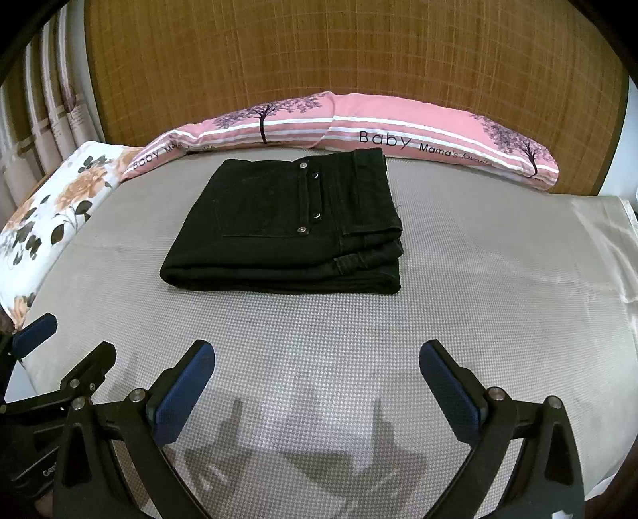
Prompt: Of the spot at (334, 79) and the grey bed sheet @ (479, 280), is the latter farther from the camera? Yes or no?
Response: No.

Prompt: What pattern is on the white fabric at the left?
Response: Orange flowers and dark leaves

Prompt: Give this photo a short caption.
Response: A robot gripper reaches toward a folded dark garment on a grey surface.

Prompt: Taking depth into account, what's the distance between the spot at (491, 237) and the spot at (495, 303)? Answer in a sentence.
Response: My estimate is 117 mm.

Prompt: Is the long pink pillow @ (359, 128) further back in the scene than the spot at (128, 154)? Yes or no?
Response: No.

Prompt: If you measured from the camera, would the spot at (491, 237) or the spot at (121, 196) be closer? Answer in a sentence.
Response: That would be the spot at (491, 237).

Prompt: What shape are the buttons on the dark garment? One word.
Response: Round

